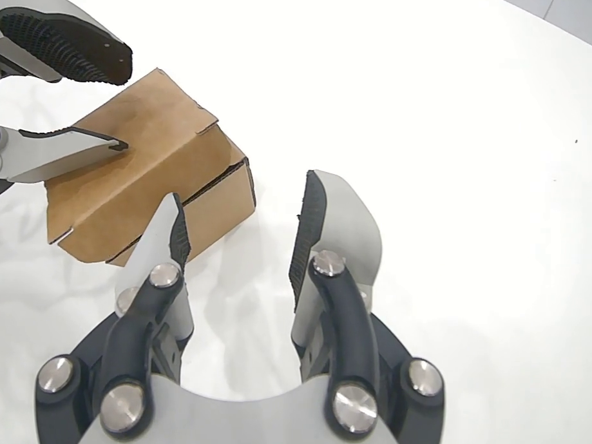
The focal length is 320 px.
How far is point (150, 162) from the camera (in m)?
0.142
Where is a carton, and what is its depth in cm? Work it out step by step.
Location: (153, 149)
Edges: (61, 247), (219, 126)
Apparent size = √((219 − 61)² + (247 − 126)²) = 199 px
Real size ≈ 8.8 cm
Distance from the camera = focal length × real size ÷ apparent size = 320 × 8.8 ÷ 199 = 14.2 cm
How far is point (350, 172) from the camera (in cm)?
23.4
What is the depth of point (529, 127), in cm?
23.1
